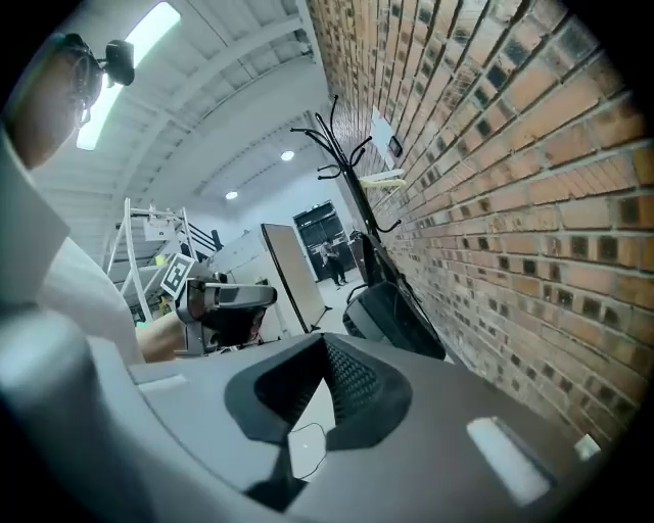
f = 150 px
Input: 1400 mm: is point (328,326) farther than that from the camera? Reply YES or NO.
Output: YES
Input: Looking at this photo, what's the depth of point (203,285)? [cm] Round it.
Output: 19 cm
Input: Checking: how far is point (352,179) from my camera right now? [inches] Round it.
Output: 25 in
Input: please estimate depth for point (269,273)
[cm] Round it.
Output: 216 cm
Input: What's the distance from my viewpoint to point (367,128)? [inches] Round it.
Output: 33 in
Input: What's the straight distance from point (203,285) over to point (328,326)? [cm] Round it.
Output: 238 cm
